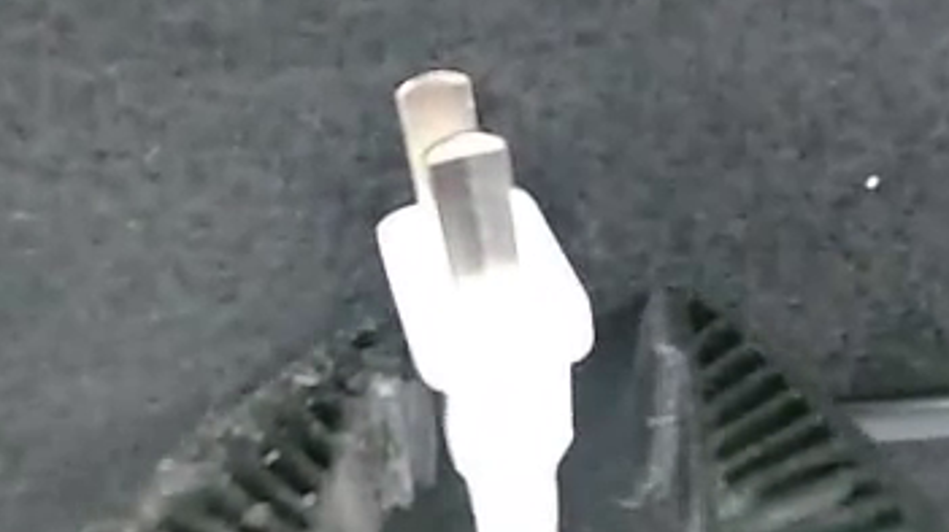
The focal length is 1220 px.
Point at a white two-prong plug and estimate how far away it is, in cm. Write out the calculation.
Position in the image: (474, 295)
Edges: (412, 360), (588, 300)
Span in pixels = √((588 − 412)² + (360 − 300)²) = 186 px
Real span ≈ 1.6 cm
Distance from the camera = focal length × real span ÷ span in pixels = 1220 × 1.6 ÷ 186 = 10.5 cm
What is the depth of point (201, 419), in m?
0.118
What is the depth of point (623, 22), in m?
0.106
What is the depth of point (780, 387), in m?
0.107
